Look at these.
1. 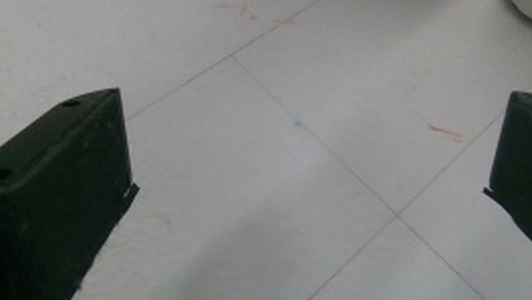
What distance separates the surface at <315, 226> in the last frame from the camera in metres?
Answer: 0.148 m
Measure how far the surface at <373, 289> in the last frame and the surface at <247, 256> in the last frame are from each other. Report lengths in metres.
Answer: 0.042 m
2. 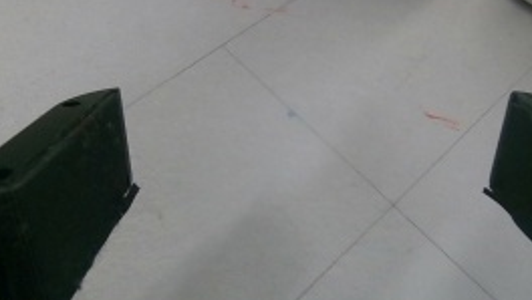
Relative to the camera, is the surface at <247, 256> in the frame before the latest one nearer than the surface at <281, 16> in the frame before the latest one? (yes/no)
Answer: yes
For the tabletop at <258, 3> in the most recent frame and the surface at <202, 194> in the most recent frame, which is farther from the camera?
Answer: the tabletop at <258, 3> in the most recent frame
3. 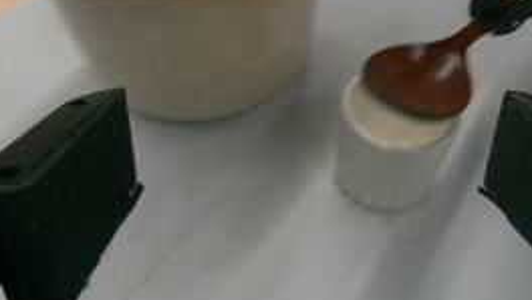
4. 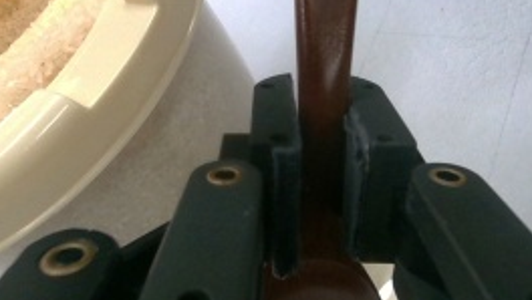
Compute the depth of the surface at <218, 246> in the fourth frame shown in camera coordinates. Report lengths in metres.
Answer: 0.065 m
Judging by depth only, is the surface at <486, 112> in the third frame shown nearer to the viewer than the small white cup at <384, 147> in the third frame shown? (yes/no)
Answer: no
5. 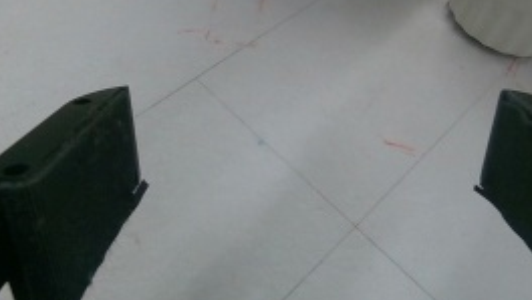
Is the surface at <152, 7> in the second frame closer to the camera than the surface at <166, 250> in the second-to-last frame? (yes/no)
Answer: no
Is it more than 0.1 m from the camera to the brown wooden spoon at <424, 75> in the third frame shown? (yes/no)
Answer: yes
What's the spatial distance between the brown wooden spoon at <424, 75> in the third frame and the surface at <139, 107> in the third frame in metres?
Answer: 0.186 m
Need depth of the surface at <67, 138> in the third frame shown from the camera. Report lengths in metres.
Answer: 0.077 m
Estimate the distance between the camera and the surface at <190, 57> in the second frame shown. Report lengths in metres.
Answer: 0.176 m
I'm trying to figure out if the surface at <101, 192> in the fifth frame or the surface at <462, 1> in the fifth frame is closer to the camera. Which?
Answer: the surface at <101, 192> in the fifth frame
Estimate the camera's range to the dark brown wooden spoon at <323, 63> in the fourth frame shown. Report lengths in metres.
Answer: 0.094 m
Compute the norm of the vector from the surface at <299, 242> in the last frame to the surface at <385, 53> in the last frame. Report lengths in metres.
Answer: 0.105 m
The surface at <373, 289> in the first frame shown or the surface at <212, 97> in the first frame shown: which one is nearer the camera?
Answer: the surface at <373, 289> in the first frame shown
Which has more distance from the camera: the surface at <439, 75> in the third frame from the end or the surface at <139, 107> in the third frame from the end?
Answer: the surface at <139, 107> in the third frame from the end
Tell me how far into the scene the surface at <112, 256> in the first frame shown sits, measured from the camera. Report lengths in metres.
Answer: 0.141 m
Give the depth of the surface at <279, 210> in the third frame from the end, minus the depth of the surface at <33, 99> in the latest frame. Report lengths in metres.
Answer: 0.097 m
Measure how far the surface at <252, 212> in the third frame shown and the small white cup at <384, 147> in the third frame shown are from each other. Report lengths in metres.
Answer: 0.098 m
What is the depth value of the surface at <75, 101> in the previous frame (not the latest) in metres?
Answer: 0.133 m
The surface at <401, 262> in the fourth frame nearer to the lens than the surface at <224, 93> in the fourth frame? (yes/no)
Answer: yes
